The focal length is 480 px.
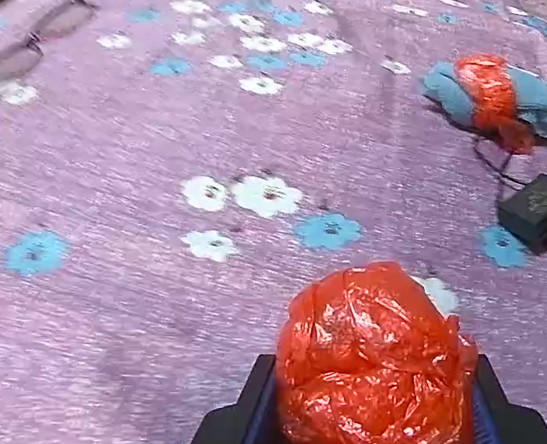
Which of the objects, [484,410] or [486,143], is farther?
[486,143]

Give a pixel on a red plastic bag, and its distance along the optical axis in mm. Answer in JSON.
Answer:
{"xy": [376, 379], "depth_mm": 97}

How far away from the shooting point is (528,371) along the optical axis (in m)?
0.135

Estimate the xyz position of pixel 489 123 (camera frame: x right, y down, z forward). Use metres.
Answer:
(0.110, -0.053, 0.226)

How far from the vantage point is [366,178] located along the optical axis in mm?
200

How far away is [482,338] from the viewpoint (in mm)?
144

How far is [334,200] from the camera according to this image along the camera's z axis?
0.188 meters

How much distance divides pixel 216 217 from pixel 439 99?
148 millimetres

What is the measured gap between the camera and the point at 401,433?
9.0 centimetres

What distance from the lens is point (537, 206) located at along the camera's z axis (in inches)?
6.78

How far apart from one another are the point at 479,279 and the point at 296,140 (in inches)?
4.02

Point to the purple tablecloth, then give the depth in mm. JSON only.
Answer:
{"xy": [79, 185], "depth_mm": 182}

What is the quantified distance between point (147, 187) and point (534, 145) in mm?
201

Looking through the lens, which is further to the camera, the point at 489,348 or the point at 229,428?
the point at 489,348

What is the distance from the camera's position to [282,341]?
11.1 cm

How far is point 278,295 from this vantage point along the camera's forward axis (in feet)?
0.499

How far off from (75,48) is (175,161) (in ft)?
0.466

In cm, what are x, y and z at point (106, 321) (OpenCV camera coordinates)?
(-5.3, 3.0, 13.9)

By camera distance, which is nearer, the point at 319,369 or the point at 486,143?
the point at 319,369
